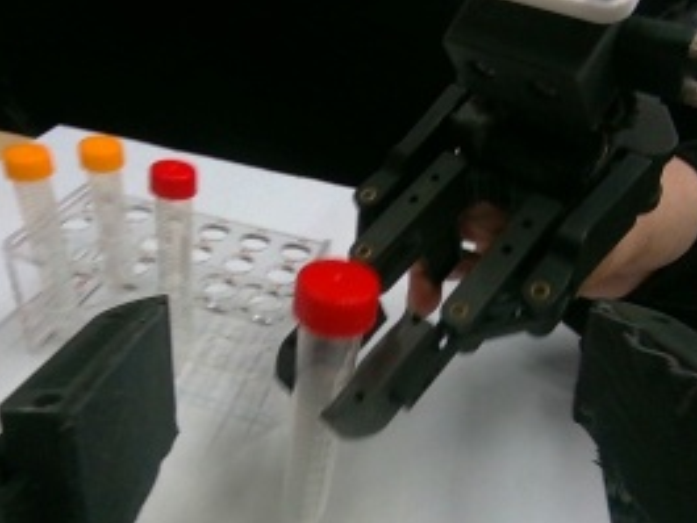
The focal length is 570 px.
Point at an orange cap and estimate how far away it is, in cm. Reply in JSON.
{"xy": [27, 159], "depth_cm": 26.1}
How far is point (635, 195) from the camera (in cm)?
16.4
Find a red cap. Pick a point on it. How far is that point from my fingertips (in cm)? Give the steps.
Where the fingertips would meet: at (372, 351), depth ~ 11.4 cm
Red cap: at (337, 293), depth ~ 14.0 cm
Ahead = object depth - fingertip depth = 14.0 - 11.4 = 2.6 cm
Right of the fingertips ~ -0.6 cm
Down from the fingertips ~ -1.2 cm
Straight-line distance = sqrt(ahead**2 + right**2 + down**2) = sqrt(2.6**2 + (-0.6)**2 + (-1.2)**2) = 2.9 cm
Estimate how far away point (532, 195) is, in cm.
17.6
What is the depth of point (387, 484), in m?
0.288
